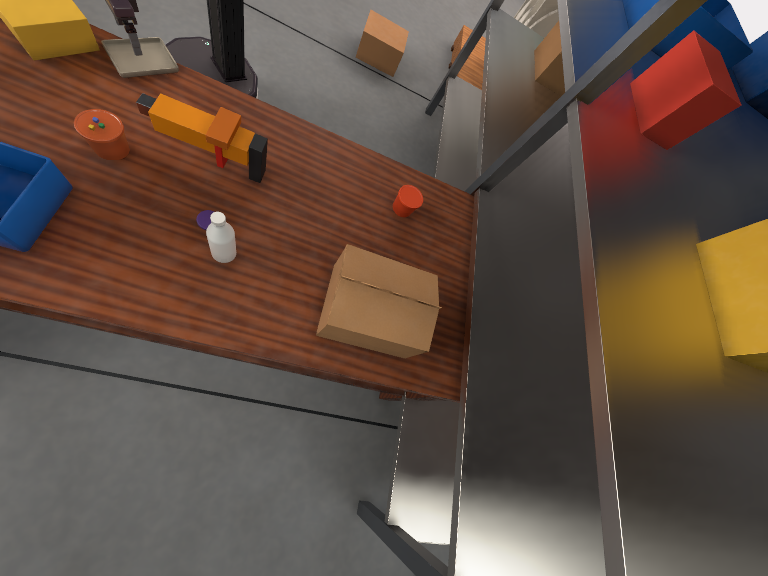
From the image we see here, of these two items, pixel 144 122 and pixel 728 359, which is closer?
pixel 728 359

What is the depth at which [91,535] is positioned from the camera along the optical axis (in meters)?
1.25

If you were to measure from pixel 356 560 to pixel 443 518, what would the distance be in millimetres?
522

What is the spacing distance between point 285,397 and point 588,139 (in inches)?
65.97

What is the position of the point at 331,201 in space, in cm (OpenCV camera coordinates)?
(-19.8, -32.6, 120.1)

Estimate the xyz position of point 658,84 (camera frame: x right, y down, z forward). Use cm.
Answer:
(94.9, -70.3, 110.1)

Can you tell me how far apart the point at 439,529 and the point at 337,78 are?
9.832 ft

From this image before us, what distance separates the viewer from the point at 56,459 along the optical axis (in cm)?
128.1

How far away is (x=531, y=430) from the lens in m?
1.14

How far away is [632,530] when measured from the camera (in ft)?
1.89

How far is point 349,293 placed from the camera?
0.90 metres

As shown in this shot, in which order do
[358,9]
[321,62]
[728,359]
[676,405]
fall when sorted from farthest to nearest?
[358,9], [321,62], [728,359], [676,405]

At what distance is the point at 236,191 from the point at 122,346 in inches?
39.85

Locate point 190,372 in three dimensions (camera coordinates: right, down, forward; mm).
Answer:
(-936, 409, 1541)

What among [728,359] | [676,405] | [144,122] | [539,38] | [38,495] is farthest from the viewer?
[539,38]

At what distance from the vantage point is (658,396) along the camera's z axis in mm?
715

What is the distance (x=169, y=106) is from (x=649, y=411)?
57.18 inches

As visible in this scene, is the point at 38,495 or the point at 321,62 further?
the point at 321,62

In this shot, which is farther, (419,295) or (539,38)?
(539,38)

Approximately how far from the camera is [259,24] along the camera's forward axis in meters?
2.40

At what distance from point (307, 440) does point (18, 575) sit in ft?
3.54

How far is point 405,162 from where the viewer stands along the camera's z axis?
2506mm

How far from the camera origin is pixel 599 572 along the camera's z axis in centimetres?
106.6
